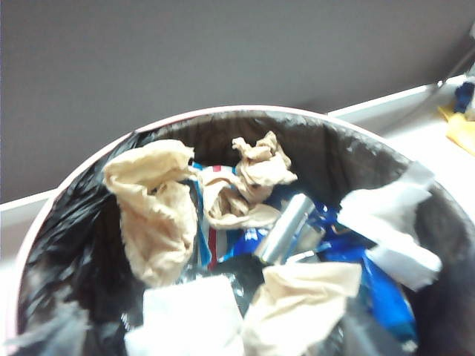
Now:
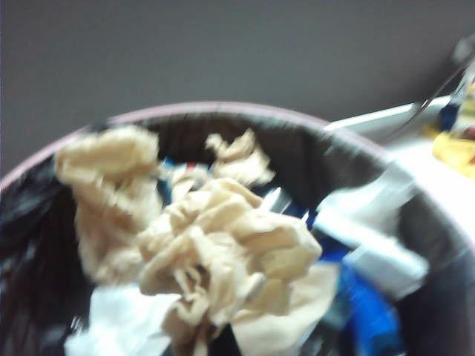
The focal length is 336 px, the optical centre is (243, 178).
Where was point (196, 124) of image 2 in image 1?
[222, 127]
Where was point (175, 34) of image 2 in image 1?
[191, 29]
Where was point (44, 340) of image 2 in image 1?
[103, 334]
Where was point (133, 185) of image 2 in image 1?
[168, 188]
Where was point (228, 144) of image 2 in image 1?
[252, 144]
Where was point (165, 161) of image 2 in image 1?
[193, 162]
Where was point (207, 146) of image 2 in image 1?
[233, 147]
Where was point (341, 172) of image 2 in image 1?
[362, 169]
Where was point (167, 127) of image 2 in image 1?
[195, 131]
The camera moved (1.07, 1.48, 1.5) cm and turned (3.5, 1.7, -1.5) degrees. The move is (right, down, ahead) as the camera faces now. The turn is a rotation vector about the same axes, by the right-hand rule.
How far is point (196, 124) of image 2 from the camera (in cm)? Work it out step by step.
In image 1: (222, 127)
Lens distortion: small
Corrected for the turn = (222, 127) rotated by (-3.5, -1.7, 1.5) degrees = (213, 147)
Shift in y = 147 - 124 = 23 px
Pixels from centre = 147 - 178 = -31 px
Depth = (focal length * move down - pixels from centre * move ahead) / shift = (336 * 1.48 - (-31) * 1.5) / 23 = (497.28 - (-46.5)) / 23 = 543.78 / 23 = 23.6 cm
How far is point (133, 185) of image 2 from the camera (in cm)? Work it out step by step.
In image 1: (168, 188)
Lens distortion: small
Corrected for the turn = (168, 188) rotated by (-3.5, -1.7, 1.5) degrees = (157, 207)
Shift in x = 157 - 133 = 24 px
Pixels from centre = 157 - 243 = -86 px
Depth = (focal length * move right - pixels from centre * move ahead) / shift = (336 * 1.07 - (-86) * 1.5) / 24 = (359.52 - (-129)) / 24 = 488.52 / 24 = 20.4 cm
